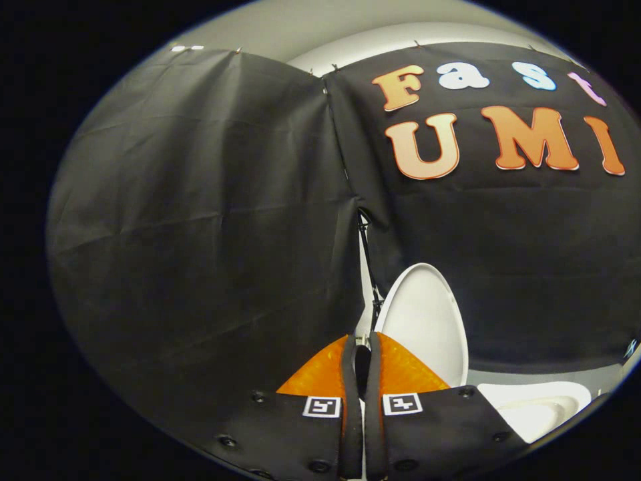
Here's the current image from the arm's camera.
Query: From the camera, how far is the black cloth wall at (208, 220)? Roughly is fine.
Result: Its depth is about 65 cm.
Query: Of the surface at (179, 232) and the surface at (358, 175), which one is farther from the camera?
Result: The farther one is the surface at (358, 175).
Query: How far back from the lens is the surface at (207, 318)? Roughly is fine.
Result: It's 60 cm away.
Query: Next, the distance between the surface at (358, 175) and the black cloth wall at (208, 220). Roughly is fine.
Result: roughly 79 cm
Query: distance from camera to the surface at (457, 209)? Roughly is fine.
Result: Somewhere near 80 cm.
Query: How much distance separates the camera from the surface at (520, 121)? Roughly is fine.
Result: The camera is 46 cm from the surface at (520, 121).
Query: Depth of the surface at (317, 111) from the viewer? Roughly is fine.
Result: I'd estimate 102 cm.
